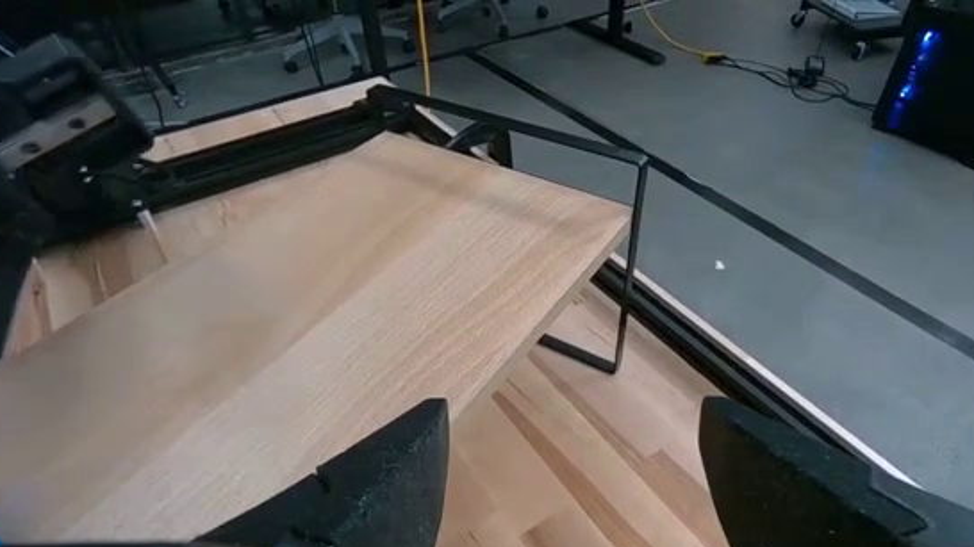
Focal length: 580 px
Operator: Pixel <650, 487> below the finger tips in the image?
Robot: Yes
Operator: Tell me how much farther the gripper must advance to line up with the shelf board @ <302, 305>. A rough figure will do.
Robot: ~18 centimetres
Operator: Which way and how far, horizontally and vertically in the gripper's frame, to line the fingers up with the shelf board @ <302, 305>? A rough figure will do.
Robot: Left 12 centimetres and down 4 centimetres
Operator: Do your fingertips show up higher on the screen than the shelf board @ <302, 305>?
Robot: No
